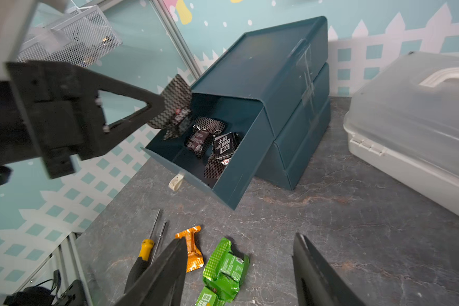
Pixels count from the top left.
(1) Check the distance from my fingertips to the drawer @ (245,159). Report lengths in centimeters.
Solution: That's about 13.3 centimeters.
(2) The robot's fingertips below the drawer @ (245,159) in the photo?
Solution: Yes.
